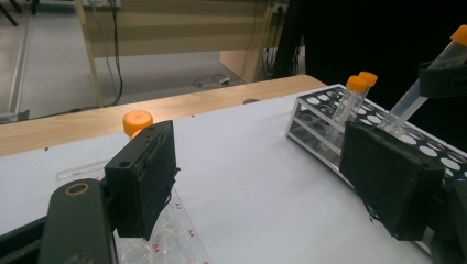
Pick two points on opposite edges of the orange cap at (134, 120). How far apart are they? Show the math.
Actual size ≈ 2.0 cm
Opposite edges: (123, 127), (148, 113)
Size in pixels = √((148 − 123)² + (127 − 113)²) = 29 px
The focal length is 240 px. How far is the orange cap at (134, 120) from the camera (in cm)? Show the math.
Depth = focal length × actual size / size in pixels = 240 × 2.0 / 29 = 16.6 cm
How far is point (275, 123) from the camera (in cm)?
41.2
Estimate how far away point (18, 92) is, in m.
1.553
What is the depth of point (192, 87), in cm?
192.6
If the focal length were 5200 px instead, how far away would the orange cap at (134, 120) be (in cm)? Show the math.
Depth = focal length × actual size / size in pixels = 5200 × 2.0 / 29 = 358.6 cm
